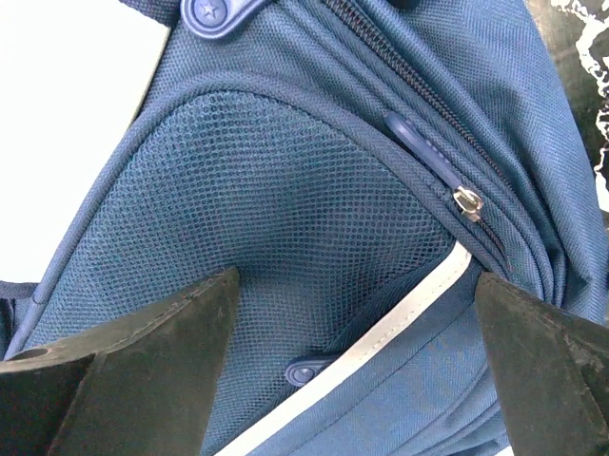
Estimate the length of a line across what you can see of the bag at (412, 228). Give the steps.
Real span: about 18.7 cm
Edges: (69, 228), (603, 228)
Apparent span = 603 - 69 = 534 px
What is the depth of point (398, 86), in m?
0.13
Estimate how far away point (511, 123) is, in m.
0.14
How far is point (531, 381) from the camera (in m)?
0.10
